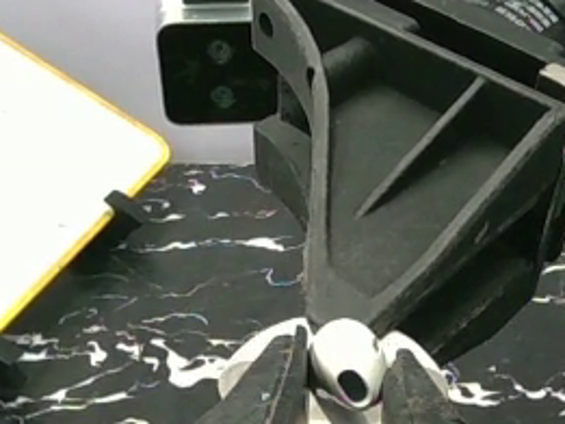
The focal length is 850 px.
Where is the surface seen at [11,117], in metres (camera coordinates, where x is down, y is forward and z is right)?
(-0.063, 0.600, -0.183)

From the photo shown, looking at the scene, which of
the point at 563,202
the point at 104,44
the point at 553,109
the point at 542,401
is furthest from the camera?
the point at 104,44

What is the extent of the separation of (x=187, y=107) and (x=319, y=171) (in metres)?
0.117

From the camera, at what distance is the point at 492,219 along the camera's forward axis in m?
0.190

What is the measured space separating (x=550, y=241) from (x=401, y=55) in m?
0.066

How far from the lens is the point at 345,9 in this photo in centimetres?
23.0

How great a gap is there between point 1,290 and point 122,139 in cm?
17.3

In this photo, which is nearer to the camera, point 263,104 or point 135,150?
point 263,104

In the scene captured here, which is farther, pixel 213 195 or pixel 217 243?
pixel 213 195

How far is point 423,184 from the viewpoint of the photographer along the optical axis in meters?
0.200

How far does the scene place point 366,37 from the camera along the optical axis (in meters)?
0.228

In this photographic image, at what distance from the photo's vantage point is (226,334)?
49.3cm

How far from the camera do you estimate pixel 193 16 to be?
287 mm

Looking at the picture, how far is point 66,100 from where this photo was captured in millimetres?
637

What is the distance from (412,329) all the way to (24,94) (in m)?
0.487

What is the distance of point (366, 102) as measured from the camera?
0.224 m

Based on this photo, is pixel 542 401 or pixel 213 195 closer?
pixel 542 401

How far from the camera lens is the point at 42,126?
0.607 meters

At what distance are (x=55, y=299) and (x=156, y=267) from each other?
0.066m

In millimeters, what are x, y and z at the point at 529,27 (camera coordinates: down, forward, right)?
(-54, 245, 72)

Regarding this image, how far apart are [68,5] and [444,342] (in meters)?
0.567

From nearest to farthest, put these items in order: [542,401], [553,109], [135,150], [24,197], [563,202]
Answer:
[553,109], [563,202], [542,401], [24,197], [135,150]

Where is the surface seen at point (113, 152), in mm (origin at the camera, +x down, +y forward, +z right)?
(-41, 619, -119)
